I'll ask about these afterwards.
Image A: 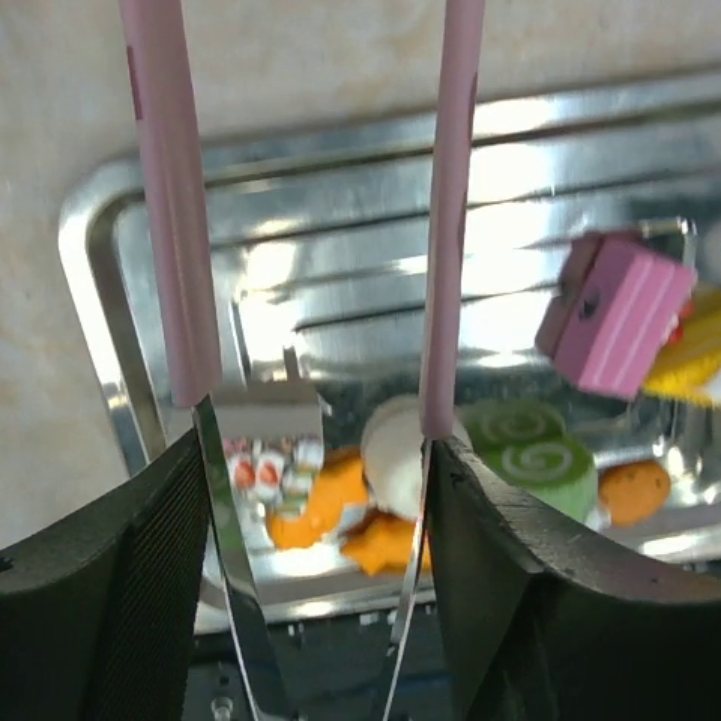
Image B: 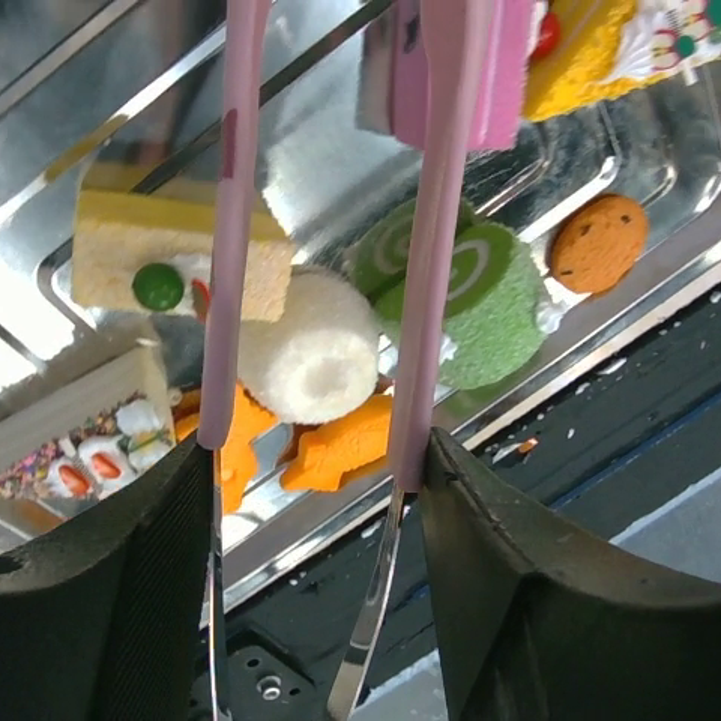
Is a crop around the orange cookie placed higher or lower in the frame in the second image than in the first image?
higher
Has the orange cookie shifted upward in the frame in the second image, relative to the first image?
yes
